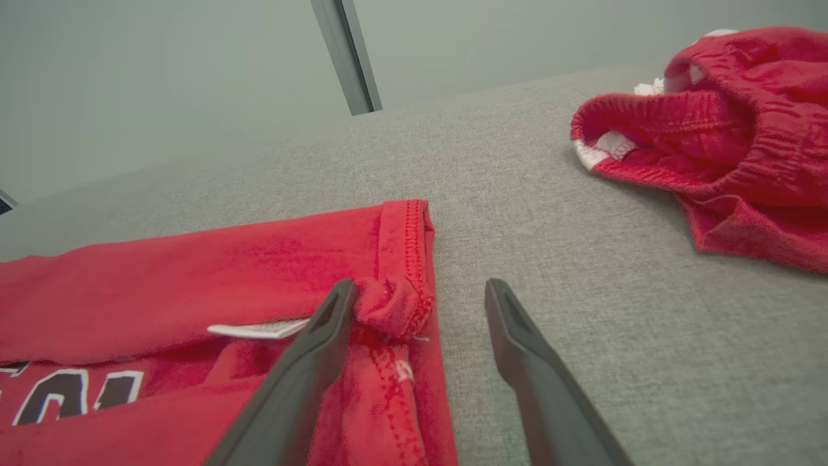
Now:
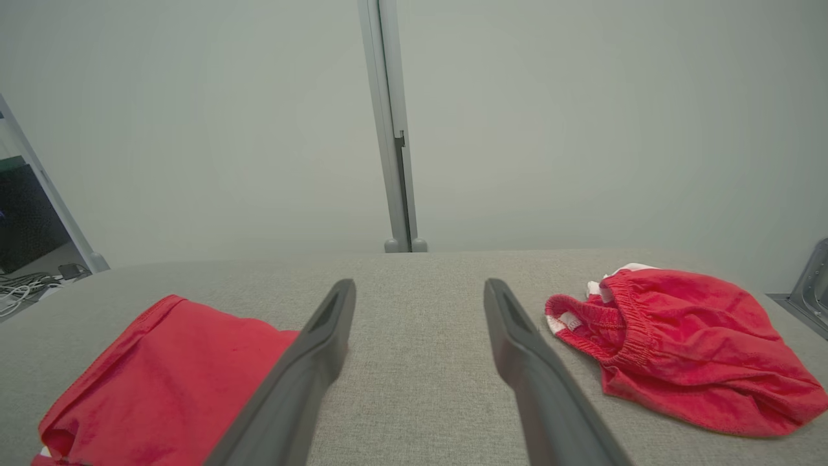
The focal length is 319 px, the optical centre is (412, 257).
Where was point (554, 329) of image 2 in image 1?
[589, 161]
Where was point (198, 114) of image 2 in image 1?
out of view
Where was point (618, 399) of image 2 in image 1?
[725, 257]
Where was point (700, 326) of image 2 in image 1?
out of view
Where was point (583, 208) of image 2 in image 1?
[596, 31]
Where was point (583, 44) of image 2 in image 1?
out of view
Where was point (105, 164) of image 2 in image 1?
out of view
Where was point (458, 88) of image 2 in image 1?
out of view
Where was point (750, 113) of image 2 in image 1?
out of view
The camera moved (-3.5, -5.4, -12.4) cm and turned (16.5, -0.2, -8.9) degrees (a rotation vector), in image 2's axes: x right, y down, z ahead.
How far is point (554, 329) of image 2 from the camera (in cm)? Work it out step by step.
Match in image 1: (589, 161)
Lens distortion: small
With the camera's turn undone = (589, 161) rotated by (-16.5, 0.2, 8.9) degrees = (590, 283)
Disparity in y = 283 − 329 = -46 px
Pixels from centre = 283 − 257 = 26 px
Depth = (focal length × move down − pixels from centre × move ahead) / disparity = (319 × (-5.4) − 26 × (-12.4)) / (-46) = (-1722.6 − (-322.4)) / (-46) = -1400.2 / (-46) = 30.4 cm
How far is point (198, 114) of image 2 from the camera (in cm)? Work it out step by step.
Match in image 1: out of view, so can't triangulate
Depth by eye ≈ 75.6 cm
